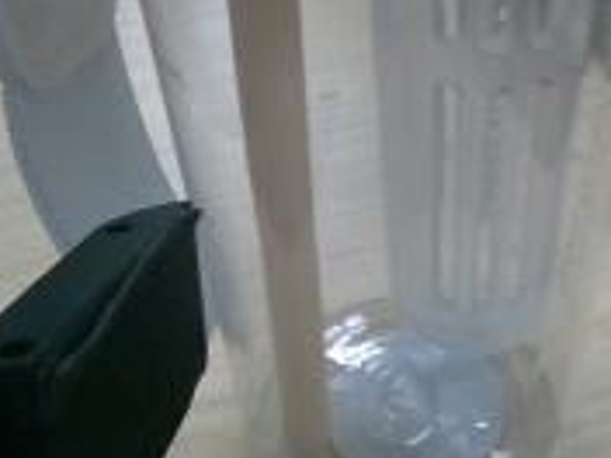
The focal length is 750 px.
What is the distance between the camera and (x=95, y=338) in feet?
0.248

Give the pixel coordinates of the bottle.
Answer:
(407, 119)

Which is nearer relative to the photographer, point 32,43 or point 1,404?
point 1,404

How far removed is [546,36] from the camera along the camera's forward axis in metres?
0.096

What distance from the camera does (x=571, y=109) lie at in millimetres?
105

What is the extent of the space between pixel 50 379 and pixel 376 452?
0.086m

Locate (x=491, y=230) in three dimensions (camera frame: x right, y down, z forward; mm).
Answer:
(29, 0, 114)

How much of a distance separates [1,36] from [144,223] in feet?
0.096

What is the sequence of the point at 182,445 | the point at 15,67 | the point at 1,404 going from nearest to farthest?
the point at 1,404 → the point at 15,67 → the point at 182,445

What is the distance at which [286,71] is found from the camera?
10.1 cm

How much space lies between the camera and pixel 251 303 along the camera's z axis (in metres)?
0.128

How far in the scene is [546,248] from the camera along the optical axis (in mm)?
119

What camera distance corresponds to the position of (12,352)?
0.237 ft

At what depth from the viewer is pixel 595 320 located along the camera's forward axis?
19.3 cm

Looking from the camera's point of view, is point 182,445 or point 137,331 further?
point 182,445

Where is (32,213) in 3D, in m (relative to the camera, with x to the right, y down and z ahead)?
(-0.087, -0.006, 0.261)

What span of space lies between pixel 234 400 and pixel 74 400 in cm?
11.7

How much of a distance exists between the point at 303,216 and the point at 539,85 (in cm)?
4.0
